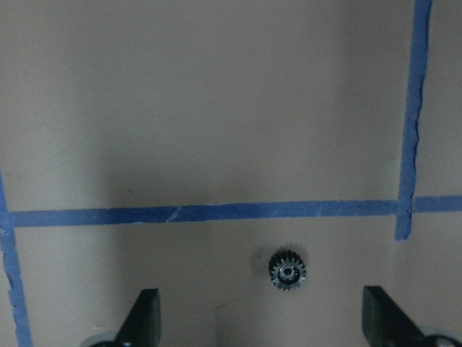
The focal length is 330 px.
> Estimate the distance from the fingertips to the small toothed bearing gear.
(A) 4.7 cm (B) 9.1 cm (C) 17.6 cm
(A)
